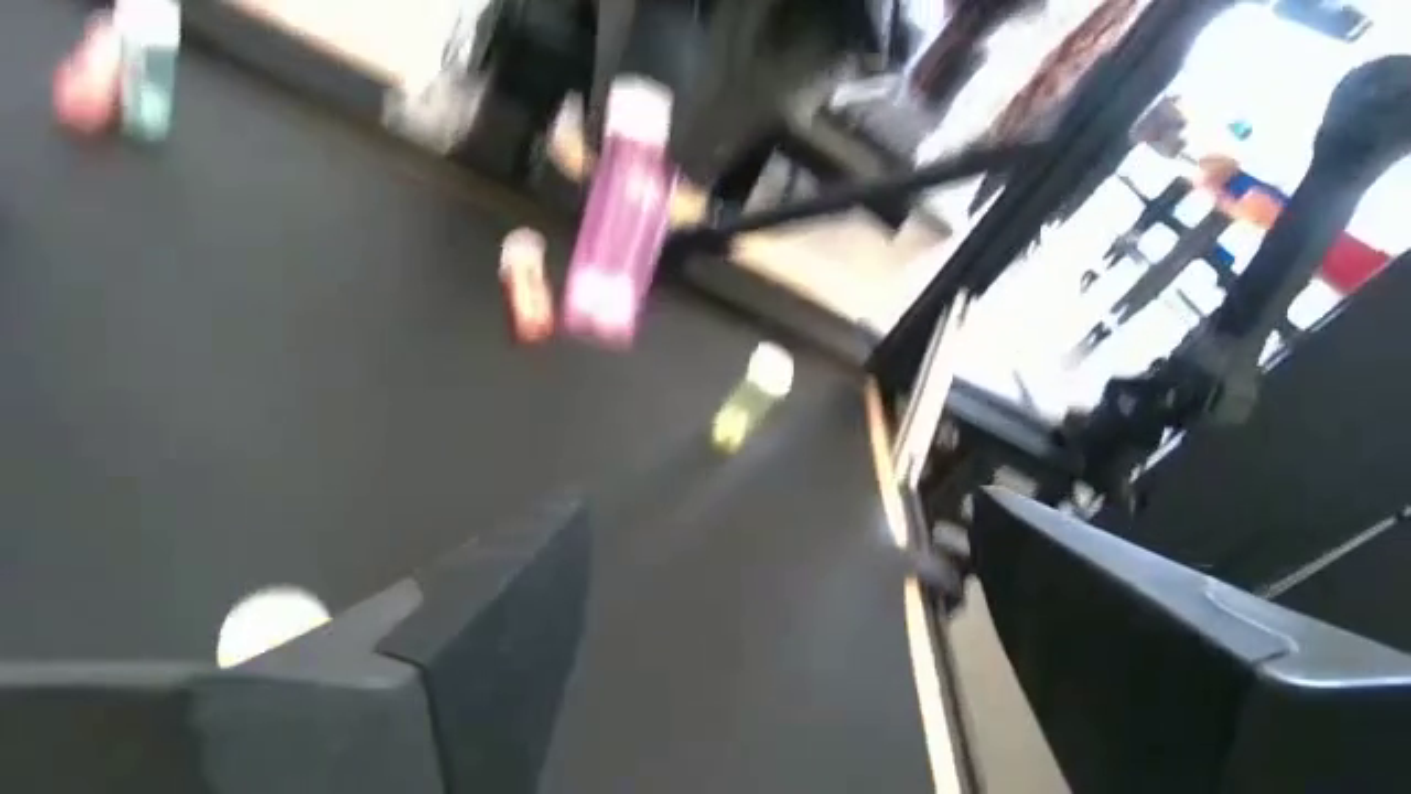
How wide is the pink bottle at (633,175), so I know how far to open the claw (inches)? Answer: 0.9 in.
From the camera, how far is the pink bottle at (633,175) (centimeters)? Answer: 20.1 cm.
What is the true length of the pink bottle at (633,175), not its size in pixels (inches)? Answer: 3.0 in.
